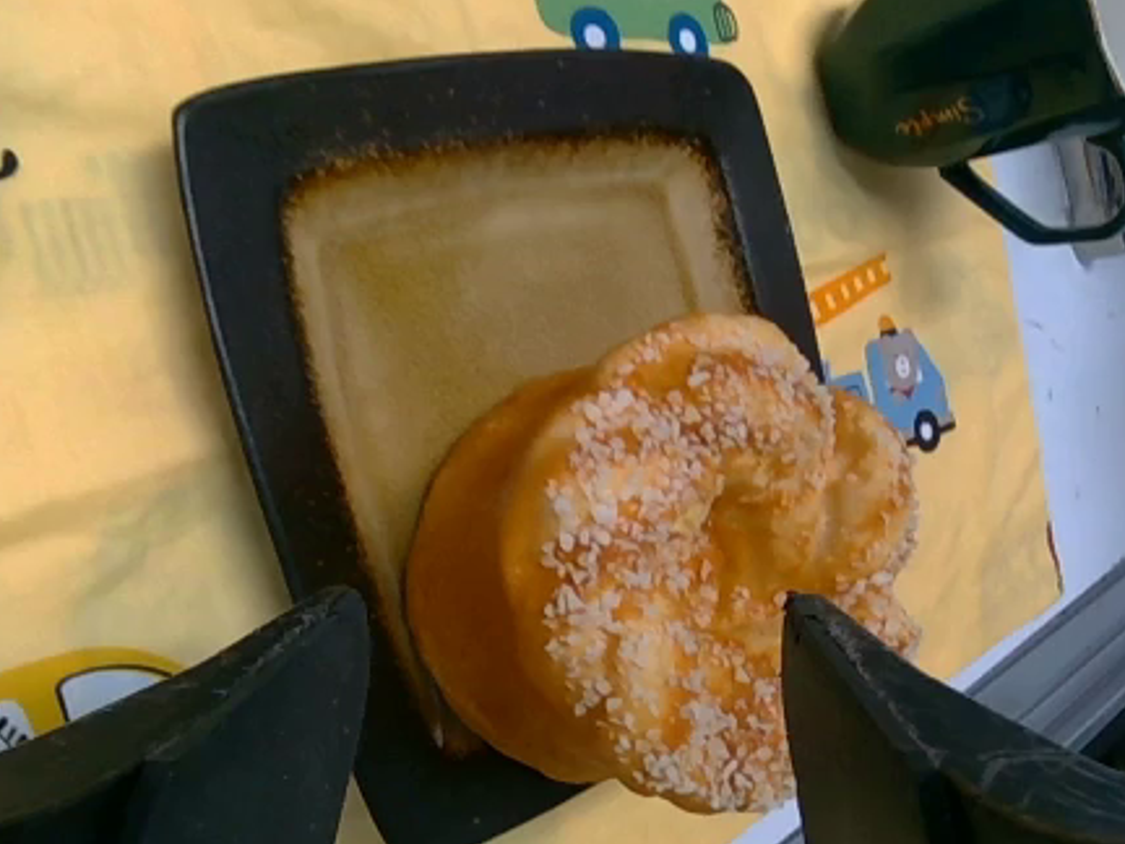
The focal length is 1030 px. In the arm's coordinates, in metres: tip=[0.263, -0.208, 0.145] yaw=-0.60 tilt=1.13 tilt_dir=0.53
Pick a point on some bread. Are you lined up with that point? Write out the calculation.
Bread: pixel (680, 553)
Spot straight below the gripper: (234, 598)
Error right in the image ~ 0.060 m
Error up in the image ~ 0.010 m
Image right, in the arm's axes = (cos(yaw), sin(yaw)) = (cos(-0.60), sin(-0.60)) = (0.825, -0.565)
Image up, in the arm's axes = (-sin(yaw), cos(yaw)) = (0.565, 0.825)
Move = error right * image right + error up * image up = 0.060 * (0.825, -0.565) + 0.010 * (0.565, 0.825) = (0.055, -0.026) m
Target = tip + move = (0.263, -0.208) + (0.055, -0.026) = (0.318, -0.234) m
Distance to move = sqrt(0.055**2 + (-0.026)**2) = 0.061 m
Lined up (within 0.02 m)? 0.061 >= 0.02, so no
